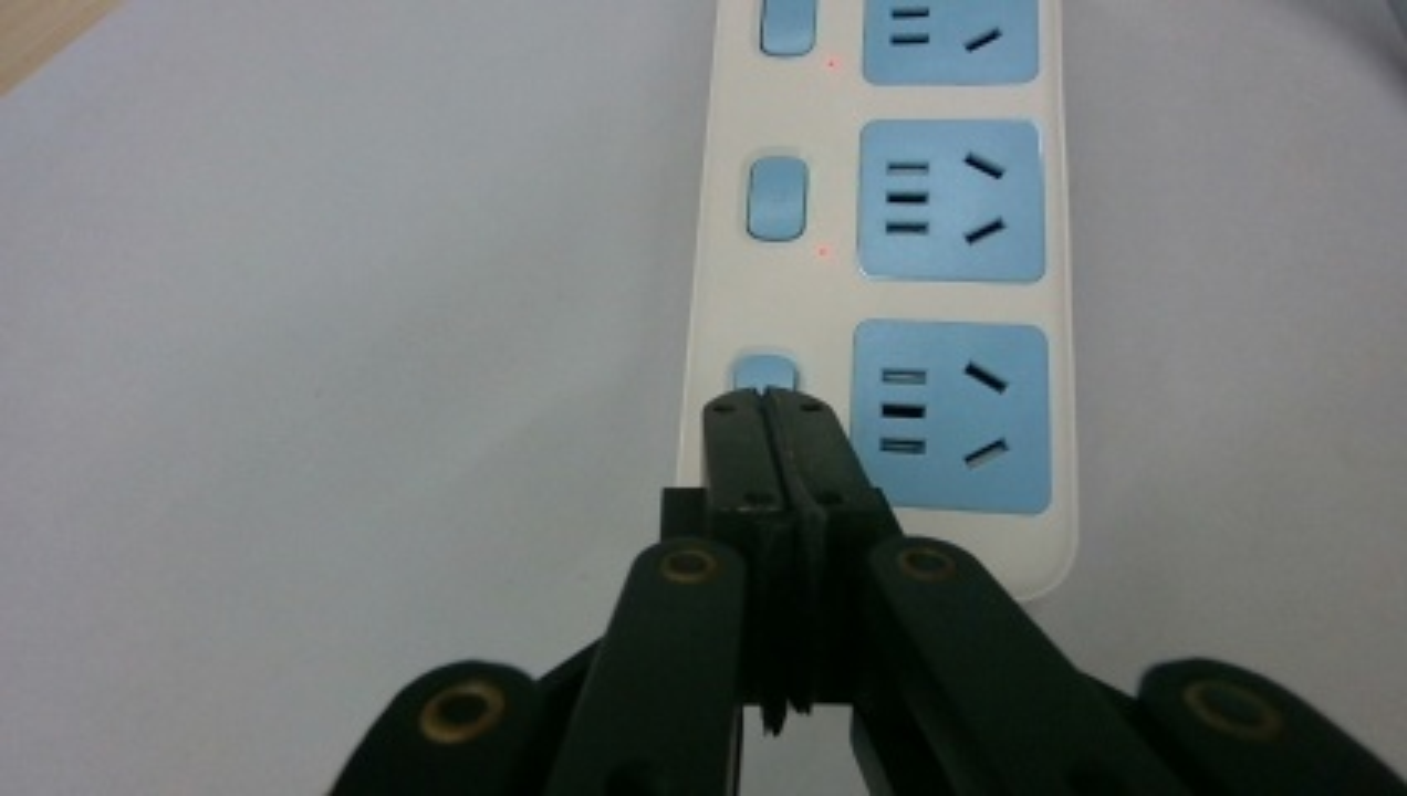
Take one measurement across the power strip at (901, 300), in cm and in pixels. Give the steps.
Physical size ≈ 6.9 cm
Endpoints: (695, 300), (1066, 300)
Size in pixels = 1066 − 695 = 371 px
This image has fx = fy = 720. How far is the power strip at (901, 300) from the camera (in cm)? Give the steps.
Depth = focal length × physical size ÷ size in pixels = 720 × 6.9 ÷ 371 = 13.4 cm
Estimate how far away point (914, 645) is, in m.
0.061
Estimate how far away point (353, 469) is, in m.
0.176
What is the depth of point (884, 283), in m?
0.137
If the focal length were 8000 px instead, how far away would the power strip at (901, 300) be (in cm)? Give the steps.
Depth = focal length × physical size ÷ size in pixels = 8000 × 6.9 ÷ 371 = 148.8 cm
